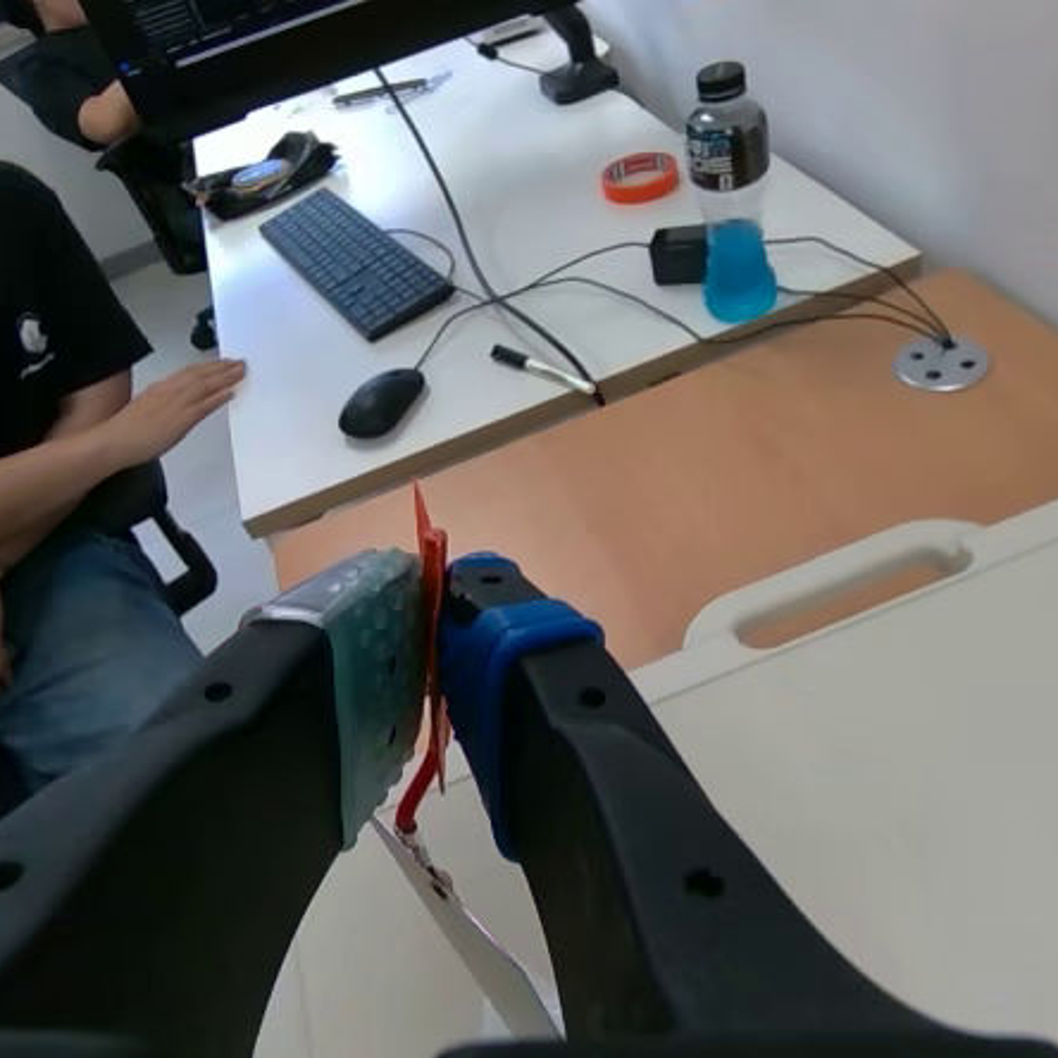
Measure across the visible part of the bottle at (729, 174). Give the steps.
Actual span ≈ 22.3 cm
Edge pixels: (723, 62), (739, 322)
Span in pixels = √((739 − 723)² + (322 − 62)²) = 260 px
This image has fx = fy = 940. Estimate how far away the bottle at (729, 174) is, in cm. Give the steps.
Distance = focal length × actual span / span in pixels = 940 × 22.3 / 260 = 80.6 cm
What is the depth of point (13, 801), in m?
1.078
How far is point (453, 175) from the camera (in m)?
1.253
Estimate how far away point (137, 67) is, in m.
1.058
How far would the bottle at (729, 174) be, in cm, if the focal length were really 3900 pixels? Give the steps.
Distance = focal length × actual span / span in pixels = 3900 × 22.3 / 260 = 334.5 cm
